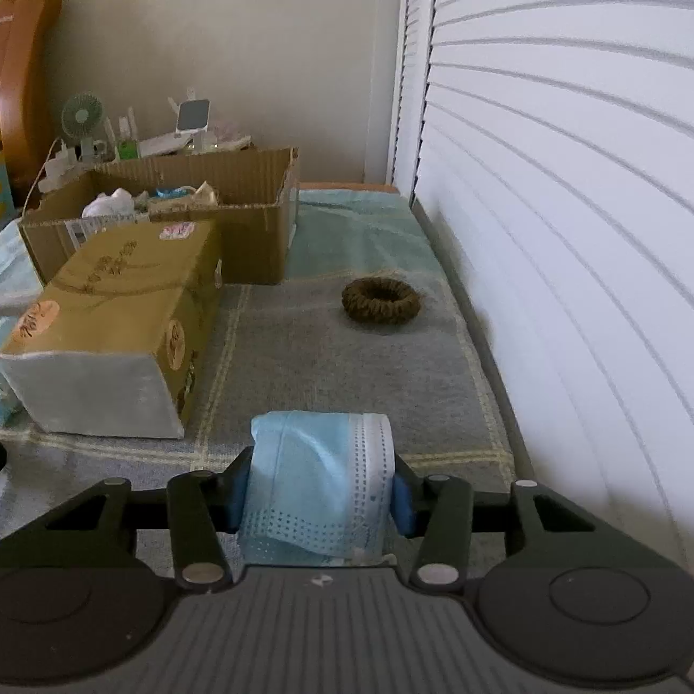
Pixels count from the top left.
if the fingers only open to 7 cm, is the brown scrunchie too wide for them?
No.

Which way does the cardboard box located at (253, 184) have to go in the picture to reach the brown scrunchie? Up or down?
Down.

I need the cardboard box located at (253, 184) at the brown scrunchie. Do I move it left or right in the picture?
Right.

